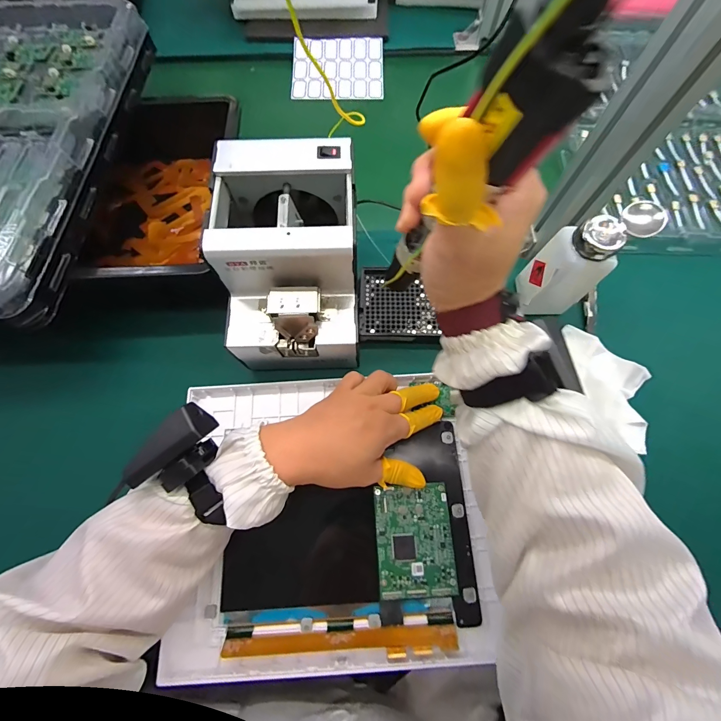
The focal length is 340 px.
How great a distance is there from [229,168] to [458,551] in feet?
1.345

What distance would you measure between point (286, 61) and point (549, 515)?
806 millimetres

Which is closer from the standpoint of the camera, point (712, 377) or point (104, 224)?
point (104, 224)

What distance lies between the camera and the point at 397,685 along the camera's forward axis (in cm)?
42.7

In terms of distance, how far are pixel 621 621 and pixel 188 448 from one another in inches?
11.33

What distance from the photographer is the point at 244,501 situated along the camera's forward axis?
0.244 metres

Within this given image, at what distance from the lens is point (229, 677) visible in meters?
0.283

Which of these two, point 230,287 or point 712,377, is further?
point 712,377

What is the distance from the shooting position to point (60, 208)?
1.091 feet

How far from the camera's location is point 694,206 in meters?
0.473

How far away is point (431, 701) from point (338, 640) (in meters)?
0.229

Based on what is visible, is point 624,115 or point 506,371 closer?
point 506,371

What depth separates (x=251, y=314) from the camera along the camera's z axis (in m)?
0.319

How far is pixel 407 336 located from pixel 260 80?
583mm

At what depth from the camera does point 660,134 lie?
0.924 feet

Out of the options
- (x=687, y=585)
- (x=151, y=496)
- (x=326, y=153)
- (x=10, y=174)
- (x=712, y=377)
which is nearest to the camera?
(x=687, y=585)

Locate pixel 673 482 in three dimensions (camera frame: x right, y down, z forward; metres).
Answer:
(0.612, 0.238, 0.657)

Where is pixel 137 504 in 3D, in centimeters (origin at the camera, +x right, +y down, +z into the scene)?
(-17.5, 11.3, 26.5)

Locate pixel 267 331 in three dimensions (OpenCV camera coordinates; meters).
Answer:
(-0.088, -0.027, 0.317)

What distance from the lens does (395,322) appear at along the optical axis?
39.8 cm

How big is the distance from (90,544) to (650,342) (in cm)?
93.9

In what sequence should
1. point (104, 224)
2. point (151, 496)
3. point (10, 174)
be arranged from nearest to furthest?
point (151, 496)
point (10, 174)
point (104, 224)

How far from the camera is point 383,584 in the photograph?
1.000 ft
